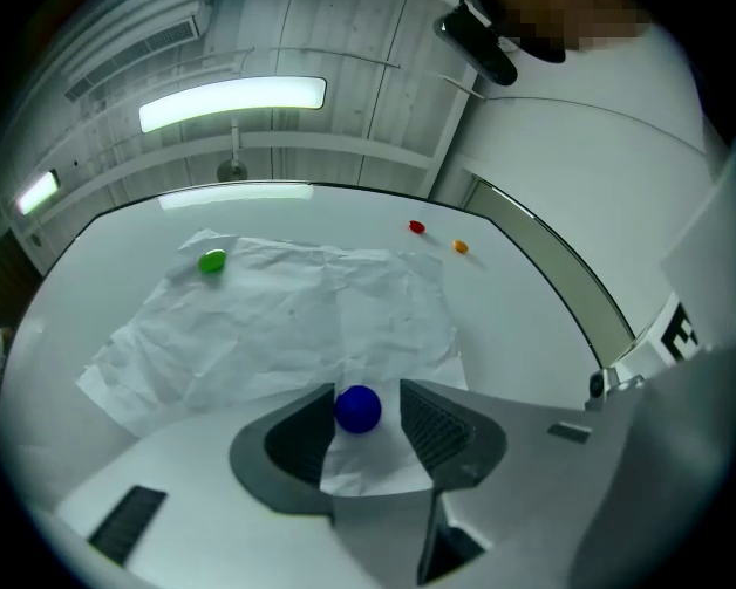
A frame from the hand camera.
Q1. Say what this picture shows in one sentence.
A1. A gripper with dark fingertips is positioned around a round blue object above a white table with a crumpled white sheet and a few small colourful objects on it.

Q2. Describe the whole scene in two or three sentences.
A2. A wide-angle view looks over a white table in a room with pale walls and bright ceiling lights. A crumpled white sheet lies on the table with a green object near its far left corner, while a red and an orange object sit on the bare table to the right. In the foreground, a round blue object is between the two dark fingertips of a gripper.

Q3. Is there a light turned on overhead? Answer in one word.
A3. Yes

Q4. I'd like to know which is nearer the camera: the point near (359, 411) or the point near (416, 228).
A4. the point near (359, 411)

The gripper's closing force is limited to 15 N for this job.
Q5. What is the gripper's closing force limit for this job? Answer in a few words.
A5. 15 N

